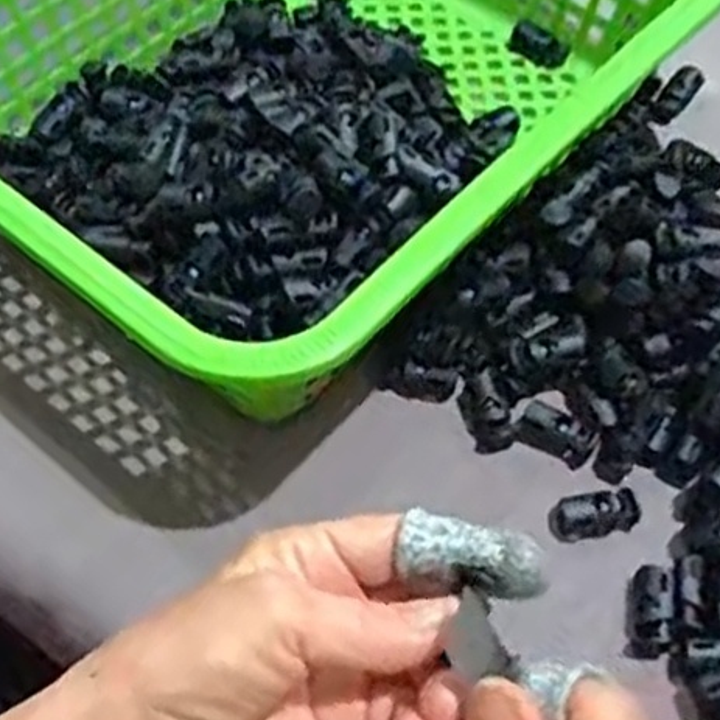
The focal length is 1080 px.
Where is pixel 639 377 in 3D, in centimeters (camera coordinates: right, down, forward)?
(10.0, 0.7, 39.7)

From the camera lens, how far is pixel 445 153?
0.425 metres

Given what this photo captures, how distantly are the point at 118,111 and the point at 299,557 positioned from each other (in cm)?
21.5

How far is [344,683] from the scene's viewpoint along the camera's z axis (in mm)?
318

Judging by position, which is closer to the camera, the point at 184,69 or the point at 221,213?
the point at 221,213

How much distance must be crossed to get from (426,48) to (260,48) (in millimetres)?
81

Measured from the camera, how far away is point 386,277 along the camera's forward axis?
0.336 meters

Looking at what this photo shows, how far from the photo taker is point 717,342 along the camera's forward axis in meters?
0.395

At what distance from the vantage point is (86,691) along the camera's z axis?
28.5 centimetres

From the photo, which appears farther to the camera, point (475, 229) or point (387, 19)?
point (387, 19)

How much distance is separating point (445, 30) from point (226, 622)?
0.329 meters

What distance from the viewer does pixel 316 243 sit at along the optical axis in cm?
36.9

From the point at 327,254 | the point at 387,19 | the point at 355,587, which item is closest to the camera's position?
the point at 355,587

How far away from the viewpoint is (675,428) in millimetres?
390

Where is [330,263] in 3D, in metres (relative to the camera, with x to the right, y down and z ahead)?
(-0.011, -0.033, 0.371)

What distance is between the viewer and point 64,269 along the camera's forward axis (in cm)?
37.1

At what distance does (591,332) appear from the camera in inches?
15.84

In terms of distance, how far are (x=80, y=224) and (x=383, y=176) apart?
0.381 feet

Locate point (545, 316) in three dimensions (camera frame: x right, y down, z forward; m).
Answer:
(0.069, -0.016, 0.412)

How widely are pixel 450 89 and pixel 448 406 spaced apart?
6.40 inches

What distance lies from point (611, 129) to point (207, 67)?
0.562 ft

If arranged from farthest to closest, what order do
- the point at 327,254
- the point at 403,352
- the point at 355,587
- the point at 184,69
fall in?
the point at 184,69 → the point at 403,352 → the point at 327,254 → the point at 355,587
